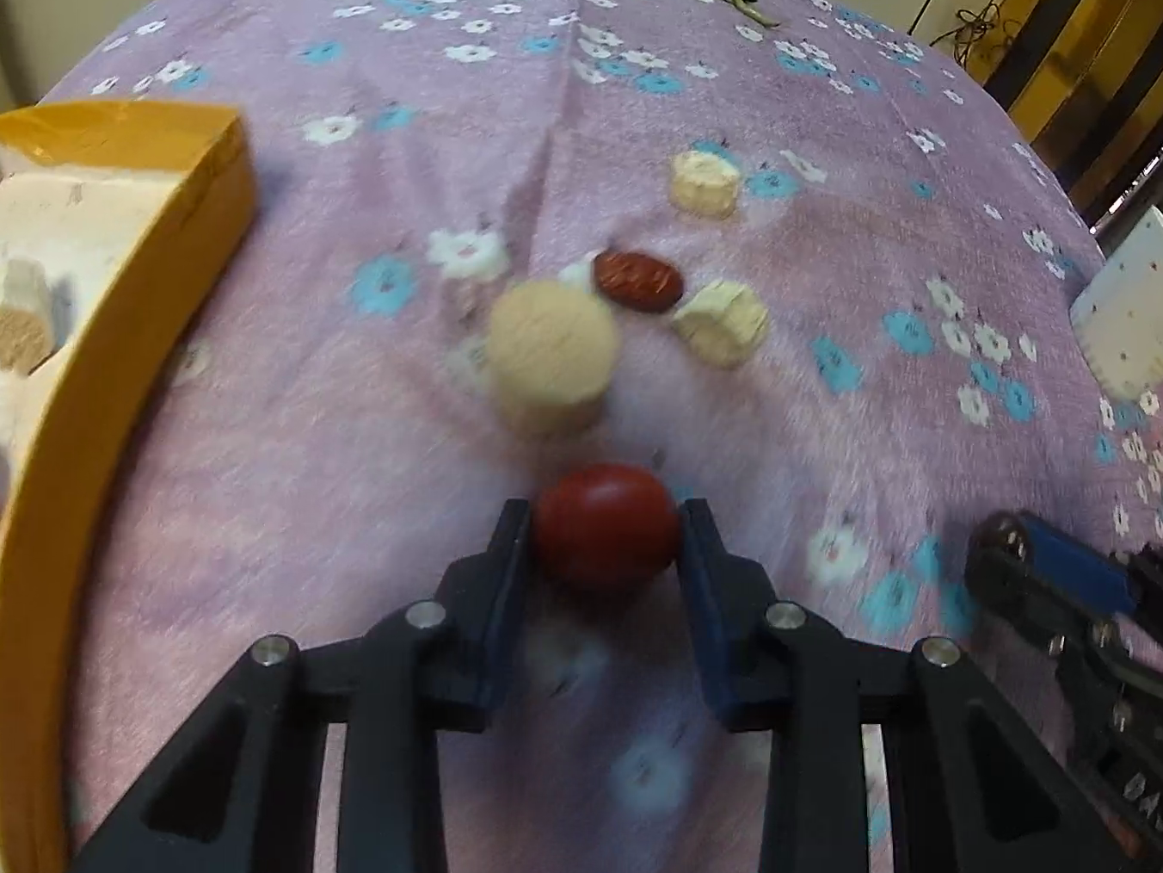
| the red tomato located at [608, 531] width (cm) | 3.1 |
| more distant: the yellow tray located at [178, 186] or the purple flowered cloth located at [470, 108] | purple flowered cloth |
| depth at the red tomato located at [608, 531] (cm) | 10.4 |
